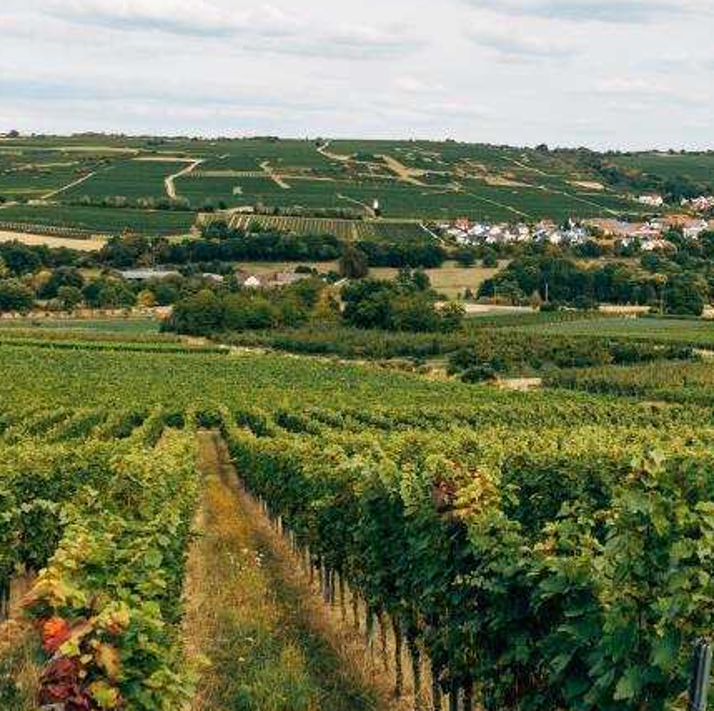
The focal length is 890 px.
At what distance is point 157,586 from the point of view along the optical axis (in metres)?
6.60

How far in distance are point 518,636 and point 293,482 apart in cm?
1403

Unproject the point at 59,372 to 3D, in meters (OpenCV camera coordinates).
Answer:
(-19.59, 1.11, 60.20)

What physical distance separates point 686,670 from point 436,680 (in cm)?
427

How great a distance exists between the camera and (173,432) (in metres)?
41.3

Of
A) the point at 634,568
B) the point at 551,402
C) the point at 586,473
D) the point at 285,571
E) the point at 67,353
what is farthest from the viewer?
the point at 67,353

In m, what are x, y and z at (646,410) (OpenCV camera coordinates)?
(15.24, 2.91, 46.33)

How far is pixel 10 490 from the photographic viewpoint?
1458 cm

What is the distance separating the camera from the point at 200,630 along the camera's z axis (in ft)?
43.7

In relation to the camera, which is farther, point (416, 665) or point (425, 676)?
point (425, 676)

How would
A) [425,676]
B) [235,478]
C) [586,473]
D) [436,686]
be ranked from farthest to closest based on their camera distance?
[235,478] → [586,473] → [425,676] → [436,686]

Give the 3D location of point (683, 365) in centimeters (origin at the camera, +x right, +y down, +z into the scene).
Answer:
(2518, 81, 6777)

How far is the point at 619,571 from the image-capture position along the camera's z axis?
539 cm

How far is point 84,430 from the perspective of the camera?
36758 mm

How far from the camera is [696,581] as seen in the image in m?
5.42

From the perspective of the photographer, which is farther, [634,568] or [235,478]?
[235,478]

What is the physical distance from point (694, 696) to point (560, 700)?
1459mm

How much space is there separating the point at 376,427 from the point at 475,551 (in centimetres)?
3202

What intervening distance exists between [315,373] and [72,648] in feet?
198

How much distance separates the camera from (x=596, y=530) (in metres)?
14.5

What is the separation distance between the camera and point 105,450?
2037 centimetres

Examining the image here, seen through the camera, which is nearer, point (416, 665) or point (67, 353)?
point (416, 665)

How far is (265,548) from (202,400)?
27.5 m
